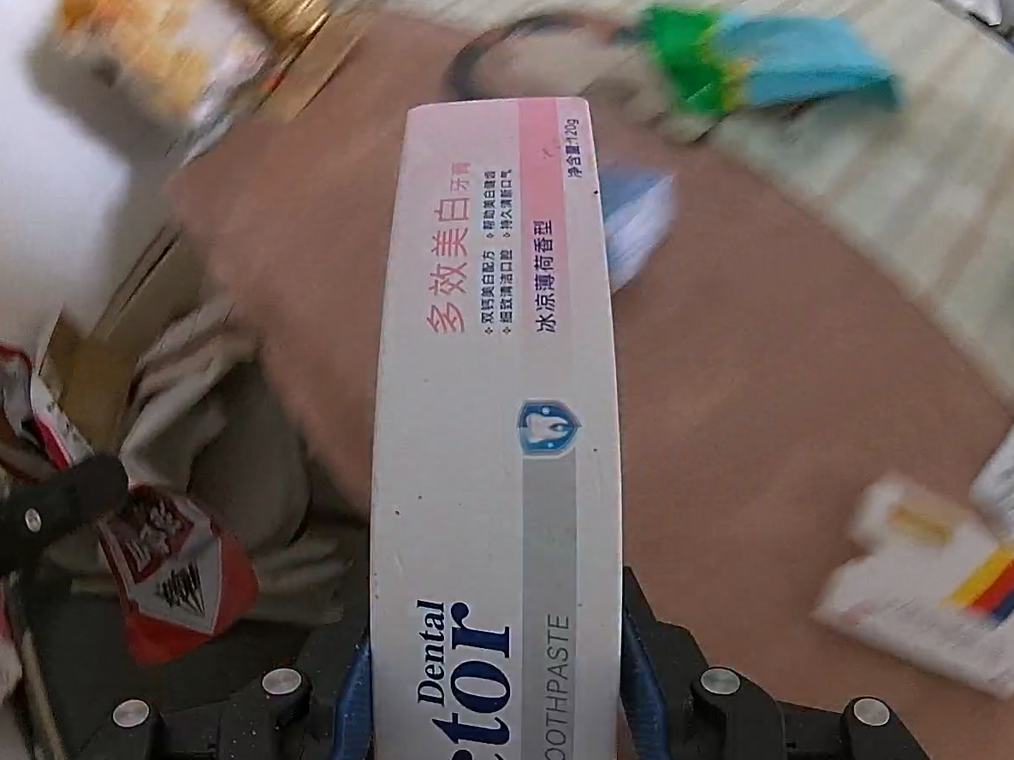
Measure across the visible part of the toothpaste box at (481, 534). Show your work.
Real span ≈ 4.4 cm
Opposite edges: (371, 534), (619, 534)
Span in pixels = 619 - 371 = 248 px
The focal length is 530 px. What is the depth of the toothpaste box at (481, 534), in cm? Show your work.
Distance from the camera = focal length · real span / span in pixels = 530 · 4.4 / 248 = 9.4 cm
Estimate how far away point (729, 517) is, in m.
0.225
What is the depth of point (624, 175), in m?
0.258
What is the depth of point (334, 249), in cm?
33.5
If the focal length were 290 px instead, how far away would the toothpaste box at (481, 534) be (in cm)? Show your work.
Distance from the camera = focal length · real span / span in pixels = 290 · 4.4 / 248 = 5.1 cm
